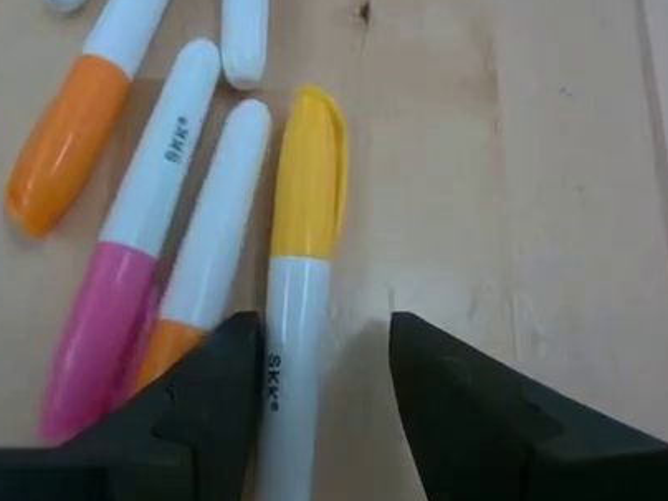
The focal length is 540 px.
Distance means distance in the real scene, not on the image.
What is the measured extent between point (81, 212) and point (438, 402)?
0.068 meters

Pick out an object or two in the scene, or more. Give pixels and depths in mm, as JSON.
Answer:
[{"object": "table", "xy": [533, 136], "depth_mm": 118}, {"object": "yellow-capped marker", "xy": [298, 293], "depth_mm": 91}]

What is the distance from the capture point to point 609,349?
112 millimetres

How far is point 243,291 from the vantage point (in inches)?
3.84

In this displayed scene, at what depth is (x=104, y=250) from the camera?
0.083 m

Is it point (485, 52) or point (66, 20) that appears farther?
point (485, 52)

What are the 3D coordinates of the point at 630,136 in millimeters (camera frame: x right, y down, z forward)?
(64, -25, 124)

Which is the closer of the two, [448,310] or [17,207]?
[17,207]

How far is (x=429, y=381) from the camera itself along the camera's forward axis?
0.086m

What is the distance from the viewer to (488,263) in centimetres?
11.0

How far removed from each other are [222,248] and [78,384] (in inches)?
1.22

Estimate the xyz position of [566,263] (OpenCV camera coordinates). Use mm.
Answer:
(46, 3, 114)

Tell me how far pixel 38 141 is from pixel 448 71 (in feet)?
0.271

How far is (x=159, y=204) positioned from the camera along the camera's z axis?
8.7 centimetres

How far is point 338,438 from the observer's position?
0.314 ft

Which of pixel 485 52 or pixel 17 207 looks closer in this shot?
pixel 17 207

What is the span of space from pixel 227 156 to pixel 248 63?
0.064 feet

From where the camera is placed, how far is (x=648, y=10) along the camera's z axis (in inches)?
5.24
